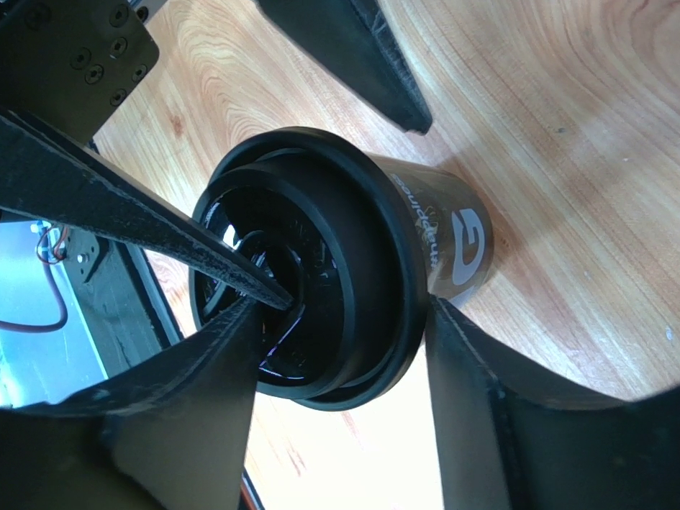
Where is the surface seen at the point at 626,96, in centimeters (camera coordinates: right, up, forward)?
(10.2, 5.7, 16.3)

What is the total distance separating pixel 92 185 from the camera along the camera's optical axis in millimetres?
92

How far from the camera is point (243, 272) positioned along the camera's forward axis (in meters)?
0.117

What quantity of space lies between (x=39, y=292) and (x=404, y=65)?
0.630 meters

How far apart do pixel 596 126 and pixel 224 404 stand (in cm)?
16.1

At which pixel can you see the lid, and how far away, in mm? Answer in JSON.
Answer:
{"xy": [319, 244], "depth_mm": 125}

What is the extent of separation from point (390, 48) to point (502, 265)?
0.116m

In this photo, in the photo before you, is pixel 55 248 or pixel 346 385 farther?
pixel 55 248

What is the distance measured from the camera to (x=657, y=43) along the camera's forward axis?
0.156 meters

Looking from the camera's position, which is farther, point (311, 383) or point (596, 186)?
point (596, 186)

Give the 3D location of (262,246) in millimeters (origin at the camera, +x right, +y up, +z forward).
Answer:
(-23, 3, 136)

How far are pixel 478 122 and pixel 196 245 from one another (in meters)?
0.142

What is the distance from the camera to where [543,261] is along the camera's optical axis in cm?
19.0

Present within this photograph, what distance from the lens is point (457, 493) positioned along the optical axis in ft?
0.330

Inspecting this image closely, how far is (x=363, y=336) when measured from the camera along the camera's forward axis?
12.3 cm

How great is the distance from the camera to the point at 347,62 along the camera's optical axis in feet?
0.428

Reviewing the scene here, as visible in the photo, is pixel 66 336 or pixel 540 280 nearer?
pixel 540 280

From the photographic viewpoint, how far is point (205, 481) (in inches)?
3.55
